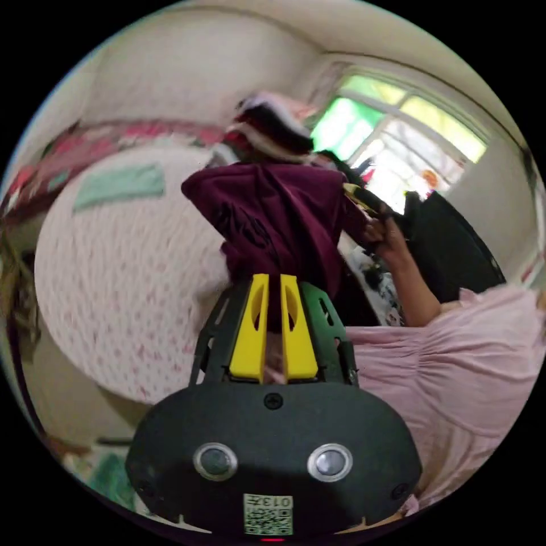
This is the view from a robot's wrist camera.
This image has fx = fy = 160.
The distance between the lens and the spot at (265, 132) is 16 inches.
